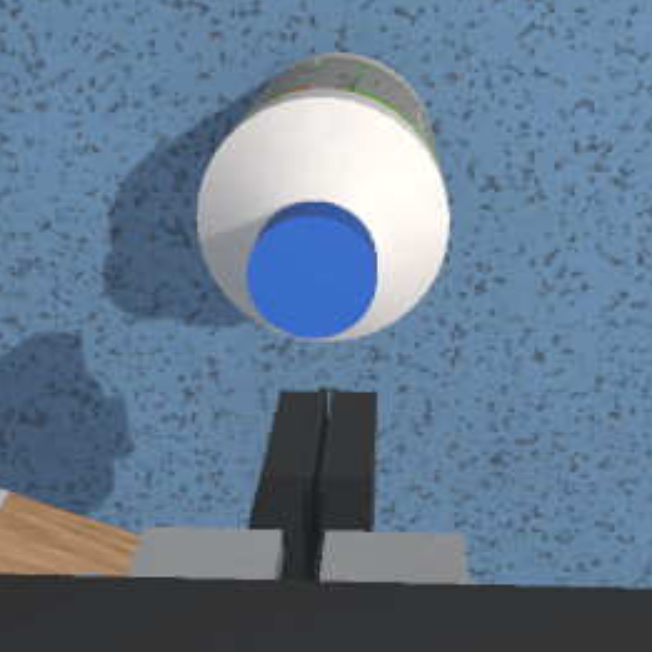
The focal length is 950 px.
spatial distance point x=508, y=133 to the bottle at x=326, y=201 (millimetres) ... 137
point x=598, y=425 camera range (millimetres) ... 385
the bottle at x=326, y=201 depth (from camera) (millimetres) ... 228
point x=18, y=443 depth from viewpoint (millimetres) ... 404
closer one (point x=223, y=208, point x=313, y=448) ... point x=313, y=448
